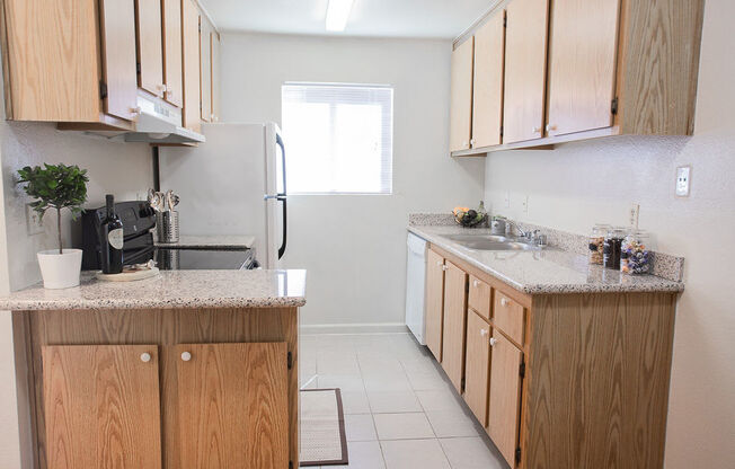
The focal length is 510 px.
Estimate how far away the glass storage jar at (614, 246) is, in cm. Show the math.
Edges: (617, 227), (609, 268)
True size: about 18.1 cm
Size in pixels = sqrt((617 - 609)^2 + (268 - 227)^2) = 42 px
Distance from the camera = focal length * true size / size in pixels = 510 * 18.1 / 42 = 219.8 cm
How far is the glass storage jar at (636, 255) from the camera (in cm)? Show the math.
Edges: (636, 230), (636, 274)
True size: about 18.2 cm
Size in pixels = 274 - 230 = 44 px
Distance from the camera = focal length * true size / size in pixels = 510 * 18.2 / 44 = 211.0 cm
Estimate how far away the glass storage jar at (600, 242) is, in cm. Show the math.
Edges: (601, 223), (594, 264)
True size: about 18.7 cm
Size in pixels = sqrt((601 - 594)^2 + (264 - 223)^2) = 42 px
Distance from the camera = focal length * true size / size in pixels = 510 * 18.7 / 42 = 227.1 cm
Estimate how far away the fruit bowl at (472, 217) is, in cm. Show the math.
Edges: (452, 213), (487, 217)
True size: about 27.4 cm
Size in pixels = sqrt((487 - 452)^2 + (217 - 213)^2) = 35 px
Distance from the camera = focal length * true size / size in pixels = 510 * 27.4 / 35 = 399.3 cm
